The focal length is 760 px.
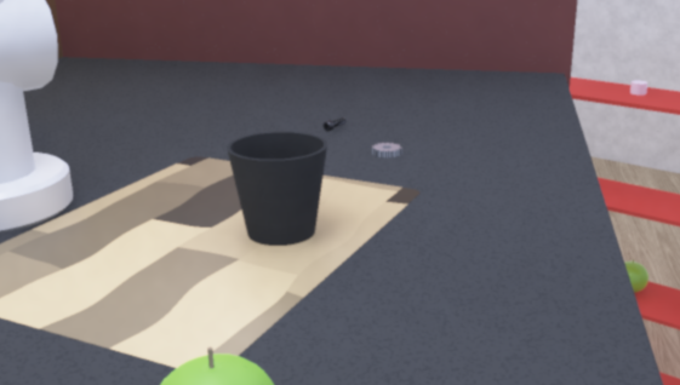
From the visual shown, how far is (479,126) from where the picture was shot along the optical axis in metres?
0.950

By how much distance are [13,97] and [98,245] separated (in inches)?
6.00

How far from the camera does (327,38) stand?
51.67 inches

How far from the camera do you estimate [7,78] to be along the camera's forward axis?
0.651m

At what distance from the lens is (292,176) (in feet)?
1.945

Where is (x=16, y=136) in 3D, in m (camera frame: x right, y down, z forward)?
(-0.279, -0.049, 0.672)

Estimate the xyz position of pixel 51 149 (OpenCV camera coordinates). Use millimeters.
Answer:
(-327, -49, 883)

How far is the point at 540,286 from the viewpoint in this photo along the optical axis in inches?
21.54

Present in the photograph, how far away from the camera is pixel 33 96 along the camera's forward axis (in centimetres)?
113.4

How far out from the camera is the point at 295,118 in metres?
1.000

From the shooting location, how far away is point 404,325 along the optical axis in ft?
1.642

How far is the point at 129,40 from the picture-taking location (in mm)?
1391

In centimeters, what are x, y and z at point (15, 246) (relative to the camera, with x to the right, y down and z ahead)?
(-26.3, 4.4, 63.1)

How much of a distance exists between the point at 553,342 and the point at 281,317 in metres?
0.178
